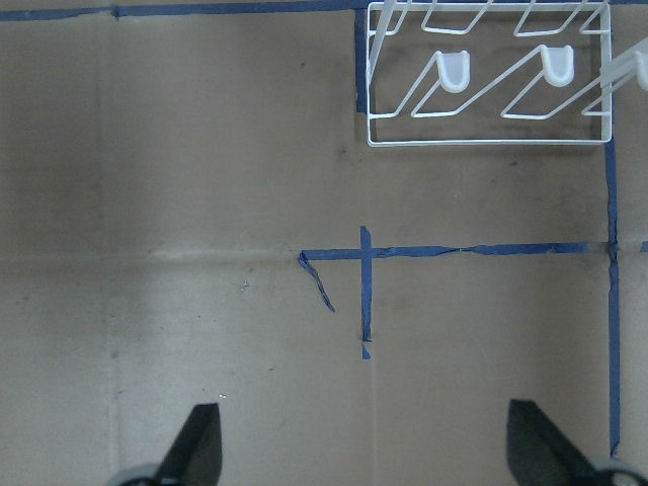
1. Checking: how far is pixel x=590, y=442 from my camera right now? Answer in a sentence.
That's 0.455 metres.
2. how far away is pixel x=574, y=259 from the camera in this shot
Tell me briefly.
Looks like 0.453 metres.
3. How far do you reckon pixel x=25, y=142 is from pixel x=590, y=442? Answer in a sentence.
My estimate is 0.619 metres.
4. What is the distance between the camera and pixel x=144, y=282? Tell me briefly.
Depth: 0.453 metres.
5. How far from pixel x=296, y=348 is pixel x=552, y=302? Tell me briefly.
Approximately 0.251 metres.
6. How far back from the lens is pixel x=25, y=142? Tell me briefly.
0.452 metres or so.
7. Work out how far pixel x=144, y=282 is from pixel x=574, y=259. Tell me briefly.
Roughly 0.415 metres in a straight line.
